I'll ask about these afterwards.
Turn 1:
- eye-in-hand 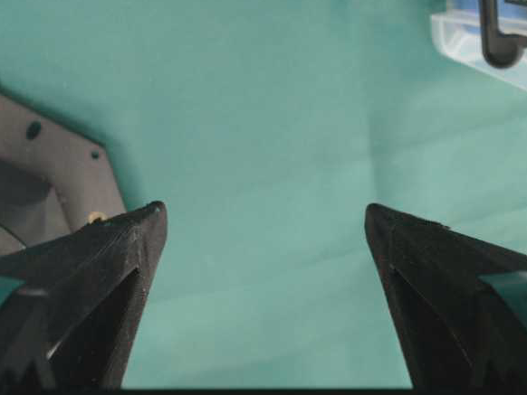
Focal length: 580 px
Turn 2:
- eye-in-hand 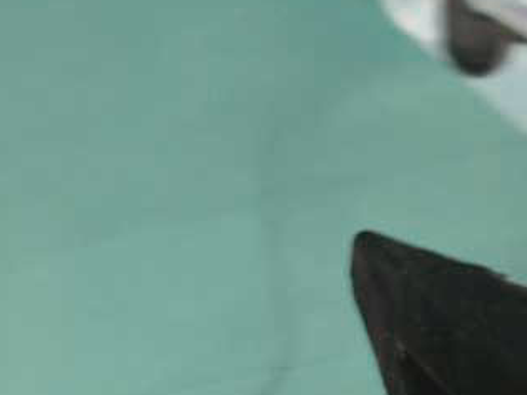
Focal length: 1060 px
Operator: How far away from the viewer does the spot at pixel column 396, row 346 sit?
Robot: Roughly 147 millimetres.
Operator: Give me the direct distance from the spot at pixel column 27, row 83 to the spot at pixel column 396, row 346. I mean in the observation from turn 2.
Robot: It's about 262 millimetres.
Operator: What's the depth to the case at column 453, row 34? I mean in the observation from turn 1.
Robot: The case at column 453, row 34 sits about 383 millimetres away.
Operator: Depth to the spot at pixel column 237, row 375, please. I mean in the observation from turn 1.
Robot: The spot at pixel column 237, row 375 sits about 494 millimetres away.
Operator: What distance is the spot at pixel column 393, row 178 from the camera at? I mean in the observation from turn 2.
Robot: Approximately 431 millimetres.
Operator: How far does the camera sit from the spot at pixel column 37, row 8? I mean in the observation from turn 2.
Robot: That's 369 millimetres.
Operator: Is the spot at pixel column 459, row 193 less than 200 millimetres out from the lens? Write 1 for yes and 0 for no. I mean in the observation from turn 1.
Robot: 0
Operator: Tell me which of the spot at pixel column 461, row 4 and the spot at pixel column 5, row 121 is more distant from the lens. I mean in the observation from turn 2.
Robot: That would be the spot at pixel column 5, row 121.
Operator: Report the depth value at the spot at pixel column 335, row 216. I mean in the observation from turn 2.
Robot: I'd say 432 millimetres.
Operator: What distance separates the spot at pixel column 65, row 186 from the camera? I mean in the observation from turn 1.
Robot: I'd say 391 millimetres.
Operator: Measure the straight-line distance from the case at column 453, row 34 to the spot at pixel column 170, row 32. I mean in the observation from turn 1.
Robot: Estimated: 187 millimetres.
